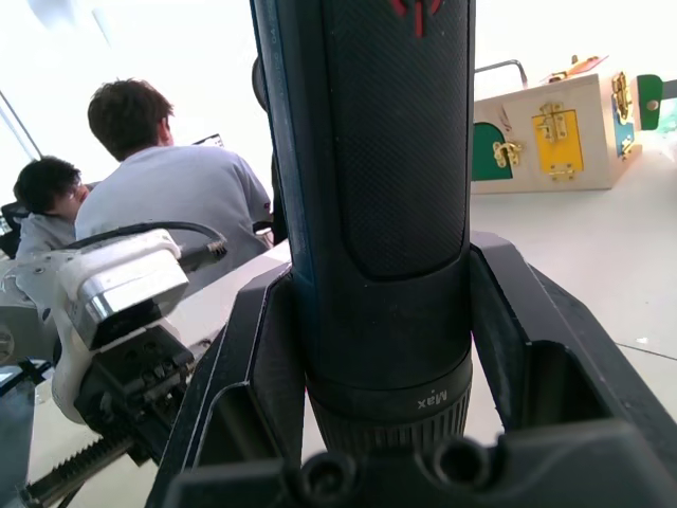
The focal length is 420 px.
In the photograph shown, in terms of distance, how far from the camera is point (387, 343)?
0.077 metres

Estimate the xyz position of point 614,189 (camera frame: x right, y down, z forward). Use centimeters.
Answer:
(31.7, -7.1, 46.9)

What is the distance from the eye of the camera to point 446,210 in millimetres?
71

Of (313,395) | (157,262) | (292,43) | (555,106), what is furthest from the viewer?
(555,106)

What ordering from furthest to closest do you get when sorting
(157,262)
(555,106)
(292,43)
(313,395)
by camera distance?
(555,106), (157,262), (313,395), (292,43)

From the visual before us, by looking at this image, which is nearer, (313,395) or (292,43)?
(292,43)

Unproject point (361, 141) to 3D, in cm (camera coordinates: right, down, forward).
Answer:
(0.4, -1.7, 6.4)

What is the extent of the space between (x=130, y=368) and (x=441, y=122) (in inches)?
7.40

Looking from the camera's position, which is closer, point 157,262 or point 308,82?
point 308,82

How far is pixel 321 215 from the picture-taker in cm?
7.0

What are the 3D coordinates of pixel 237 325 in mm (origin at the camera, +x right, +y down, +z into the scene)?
(-17, 13, 71)

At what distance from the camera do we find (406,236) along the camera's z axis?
0.071 m

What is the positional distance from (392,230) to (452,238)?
0.012 meters

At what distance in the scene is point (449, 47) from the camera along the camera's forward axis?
63 millimetres

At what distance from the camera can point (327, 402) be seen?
0.087 metres

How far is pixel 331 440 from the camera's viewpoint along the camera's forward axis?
0.092m

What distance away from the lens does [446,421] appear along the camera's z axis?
0.088 metres

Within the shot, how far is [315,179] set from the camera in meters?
0.068

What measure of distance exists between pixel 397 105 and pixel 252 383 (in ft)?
0.154

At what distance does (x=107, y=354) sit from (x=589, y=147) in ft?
1.679

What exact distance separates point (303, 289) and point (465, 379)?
0.134 ft

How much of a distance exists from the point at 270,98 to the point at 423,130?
2.6 centimetres

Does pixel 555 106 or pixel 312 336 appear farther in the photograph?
pixel 555 106
